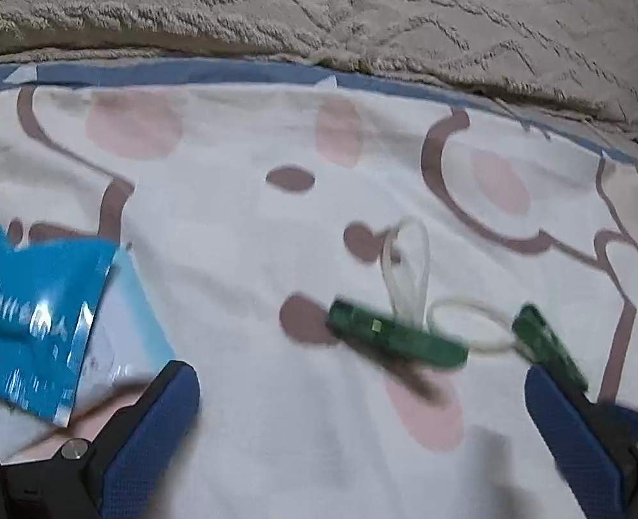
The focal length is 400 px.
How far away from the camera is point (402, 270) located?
0.171 meters

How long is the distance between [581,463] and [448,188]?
0.173m

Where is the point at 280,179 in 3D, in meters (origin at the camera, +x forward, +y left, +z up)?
(0.195, 0.019, 0.039)

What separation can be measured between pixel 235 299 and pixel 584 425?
0.396 feet

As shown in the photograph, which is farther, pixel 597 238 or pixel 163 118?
pixel 597 238

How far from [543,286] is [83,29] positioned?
46.0 centimetres

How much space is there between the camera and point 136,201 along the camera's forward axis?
16.9 cm

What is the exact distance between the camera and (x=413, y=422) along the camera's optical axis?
0.122m

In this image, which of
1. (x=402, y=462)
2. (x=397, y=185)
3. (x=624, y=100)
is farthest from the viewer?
(x=624, y=100)

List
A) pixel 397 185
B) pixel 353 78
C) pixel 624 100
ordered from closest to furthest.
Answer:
pixel 397 185, pixel 353 78, pixel 624 100

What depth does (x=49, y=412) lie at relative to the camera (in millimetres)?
93

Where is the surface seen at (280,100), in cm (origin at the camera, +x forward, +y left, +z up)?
(21.8, 2.4, 9.2)

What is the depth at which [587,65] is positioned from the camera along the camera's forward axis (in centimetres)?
49.3

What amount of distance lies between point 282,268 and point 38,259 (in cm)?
9.6

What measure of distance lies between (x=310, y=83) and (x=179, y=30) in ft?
0.596

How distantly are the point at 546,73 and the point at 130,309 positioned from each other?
0.607 m

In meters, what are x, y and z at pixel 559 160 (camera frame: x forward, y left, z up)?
(0.252, -0.179, 0.075)

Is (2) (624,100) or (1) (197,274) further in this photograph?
(2) (624,100)

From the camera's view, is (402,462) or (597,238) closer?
(402,462)

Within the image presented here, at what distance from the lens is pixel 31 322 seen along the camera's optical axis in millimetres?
100

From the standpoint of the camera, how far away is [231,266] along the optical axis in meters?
0.156

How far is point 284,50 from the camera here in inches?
15.23

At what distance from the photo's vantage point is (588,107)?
0.509 metres
